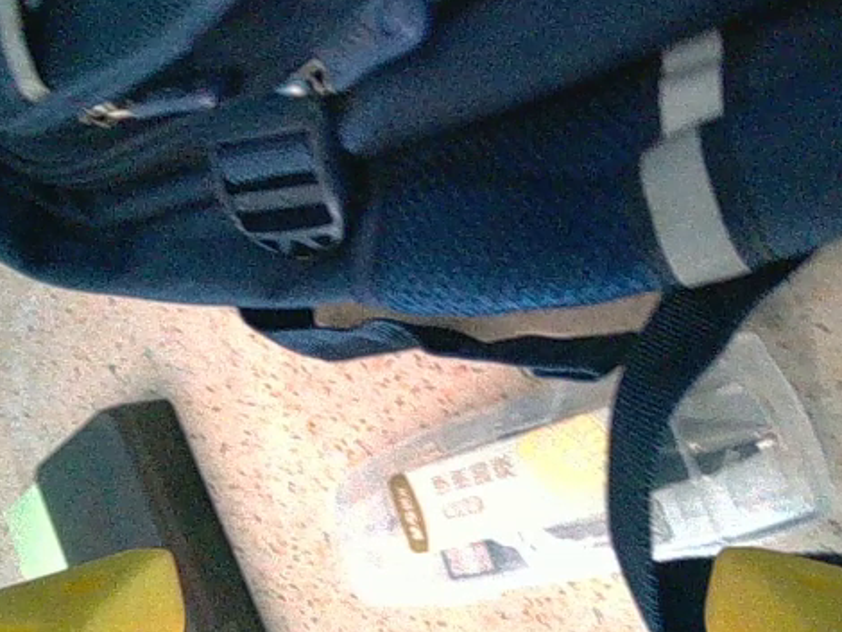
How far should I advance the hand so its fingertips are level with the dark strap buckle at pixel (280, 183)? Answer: Still 8.5 cm.
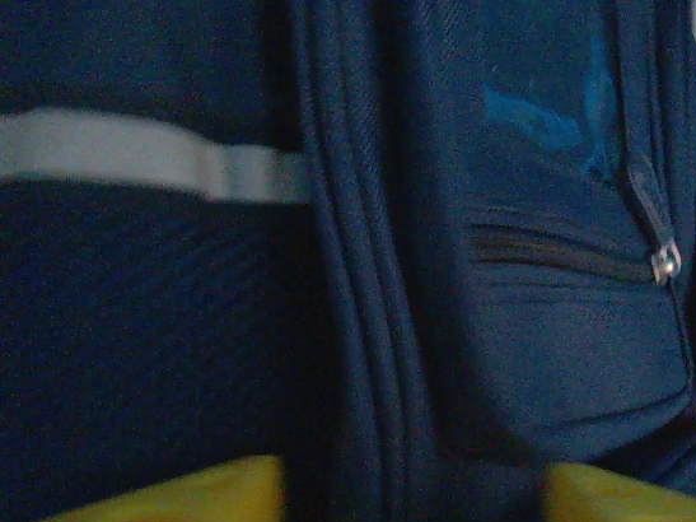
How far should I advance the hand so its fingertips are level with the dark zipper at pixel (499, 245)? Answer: Still 5.1 cm.
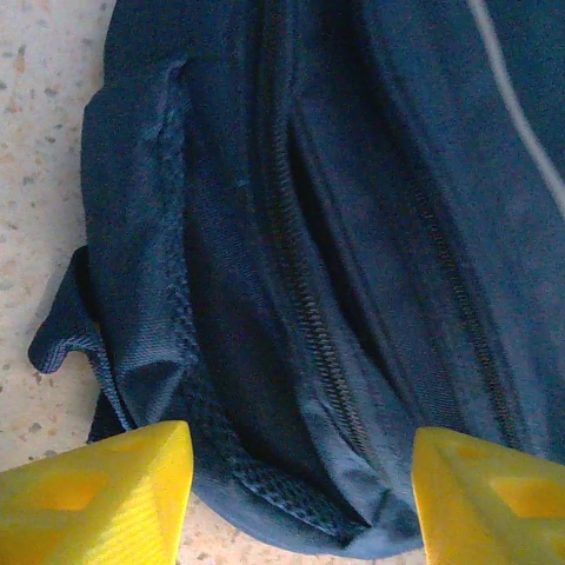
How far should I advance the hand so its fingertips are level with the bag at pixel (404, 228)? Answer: Still 7.3 cm.
